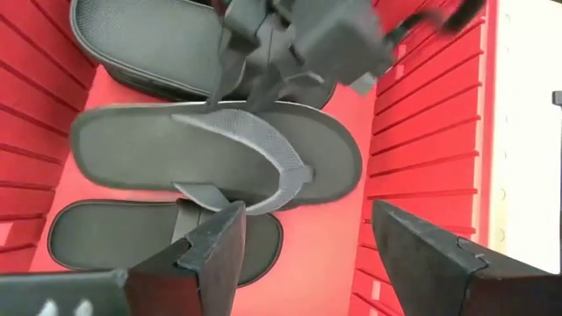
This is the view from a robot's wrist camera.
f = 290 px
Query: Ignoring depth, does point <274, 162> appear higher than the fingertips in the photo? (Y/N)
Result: Y
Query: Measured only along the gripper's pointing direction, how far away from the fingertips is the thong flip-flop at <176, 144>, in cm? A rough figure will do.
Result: about 17 centimetres
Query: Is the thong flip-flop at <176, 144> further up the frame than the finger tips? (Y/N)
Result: Y
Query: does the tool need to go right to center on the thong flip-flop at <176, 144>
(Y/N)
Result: N
